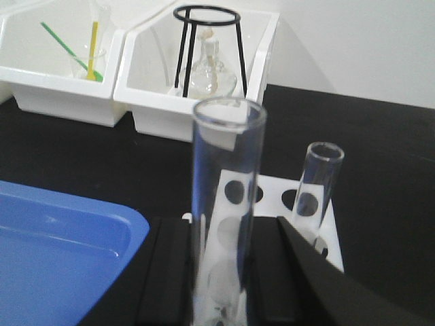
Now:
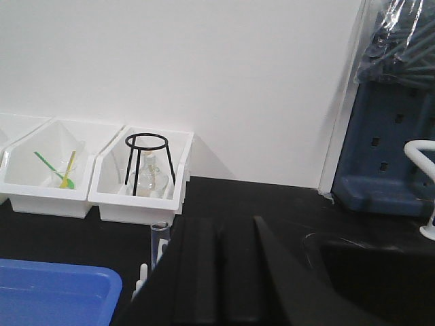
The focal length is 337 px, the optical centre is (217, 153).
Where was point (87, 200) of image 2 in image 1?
[112, 98]
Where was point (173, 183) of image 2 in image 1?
[243, 88]
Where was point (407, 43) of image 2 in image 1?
out of view
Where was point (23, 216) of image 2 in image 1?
[32, 119]
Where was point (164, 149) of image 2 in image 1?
[233, 27]
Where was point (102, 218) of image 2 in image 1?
[137, 129]
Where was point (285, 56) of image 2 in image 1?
out of view
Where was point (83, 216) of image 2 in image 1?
[111, 124]
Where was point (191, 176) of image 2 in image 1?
[269, 85]
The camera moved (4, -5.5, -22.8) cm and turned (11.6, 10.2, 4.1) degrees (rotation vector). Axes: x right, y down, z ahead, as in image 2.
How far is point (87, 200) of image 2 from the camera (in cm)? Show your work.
In image 1: (112, 98)
Lens distortion: small
Without the rotation = (112, 98) rotated by (-11.6, -10.2, -4.1) degrees = (41, 176)
Disparity in x = 41 − 87 = -46 px
Pixels from centre = 41 − 217 = -176 px
Depth = (focal length × move right − pixels from centre × move ahead) ÷ disparity = (337 × 4 − (-176) × (-22.8)) ÷ (-46) = (1348 − 4012.8) ÷ (-46) = -2664.8 ÷ (-46) = 57.9 cm
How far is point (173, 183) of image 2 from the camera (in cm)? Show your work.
In image 1: (243, 88)
Lens distortion: small
Without the rotation = (243, 88) rotated by (-11.6, -10.2, -4.1) degrees = (181, 158)
Disparity in y = 158 − 183 = -25 px
Pixels from centre = 158 − 153 = 5 px
Depth = (focal length × move down − pixels from centre × move ahead) ÷ disparity = (337 × (-5.5) − 5 × (-22.8)) ÷ (-25) = (-1853.5 − (-114)) ÷ (-25) = -1739.5 ÷ (-25) = 69.6 cm
